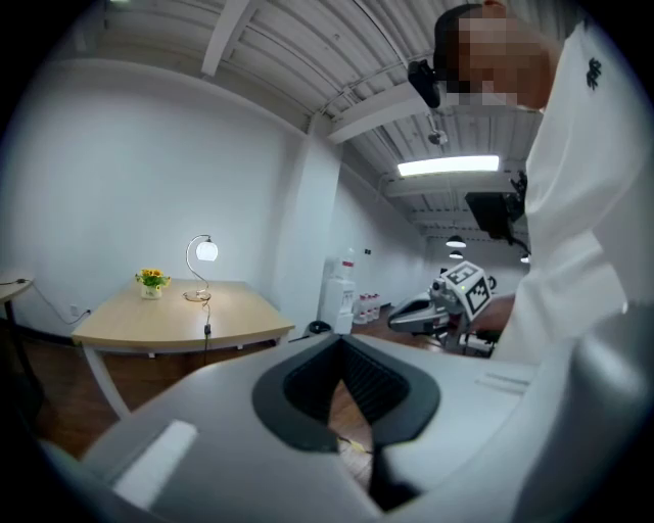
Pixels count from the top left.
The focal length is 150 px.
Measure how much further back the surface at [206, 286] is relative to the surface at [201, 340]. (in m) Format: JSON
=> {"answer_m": 0.57}
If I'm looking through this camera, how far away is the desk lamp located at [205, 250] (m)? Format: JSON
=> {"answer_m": 0.77}
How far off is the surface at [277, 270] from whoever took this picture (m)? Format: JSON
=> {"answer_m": 1.59}
